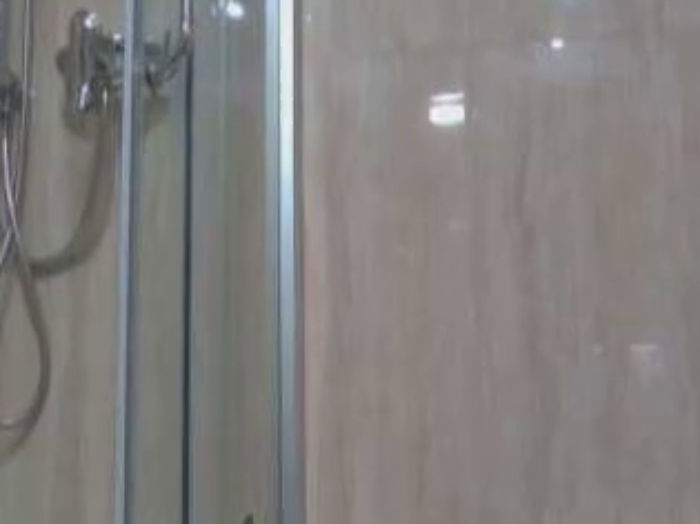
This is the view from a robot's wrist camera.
Roughly how far is the surface at (312, 121) from the surface at (334, 507) in the actual scene? Answer: 0.442 metres
Determine the distance from the surface at (547, 41) to the surface at (467, 58). Answer: 0.123 metres
depth of the surface at (312, 121) Answer: 1.141 metres
